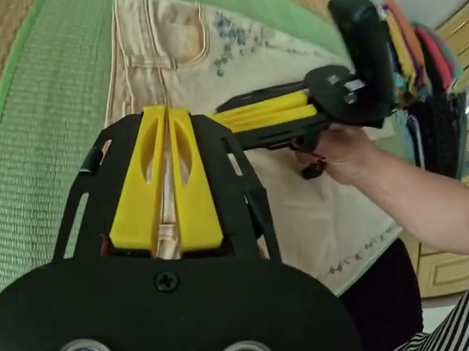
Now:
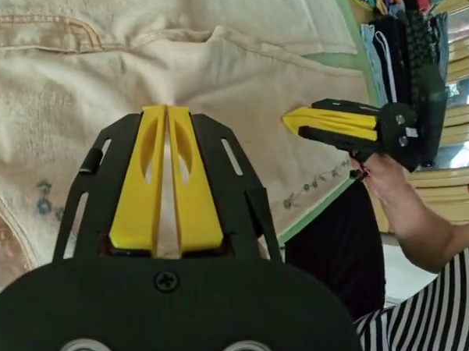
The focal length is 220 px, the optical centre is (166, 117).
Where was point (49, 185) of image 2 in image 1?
hidden
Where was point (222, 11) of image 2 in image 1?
hidden
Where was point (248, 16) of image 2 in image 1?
hidden
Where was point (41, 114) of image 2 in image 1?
hidden
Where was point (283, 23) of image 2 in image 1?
hidden
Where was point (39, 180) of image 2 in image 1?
hidden
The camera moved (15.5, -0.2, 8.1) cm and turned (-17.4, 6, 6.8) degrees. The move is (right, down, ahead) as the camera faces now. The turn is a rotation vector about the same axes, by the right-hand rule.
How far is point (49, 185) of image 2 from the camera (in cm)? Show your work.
Same point in image 1: hidden, so can't triangulate
Depth ≈ 14.2 cm
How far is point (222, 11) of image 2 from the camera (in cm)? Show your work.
Same point in image 1: hidden, so can't triangulate
Depth ≈ 24.5 cm
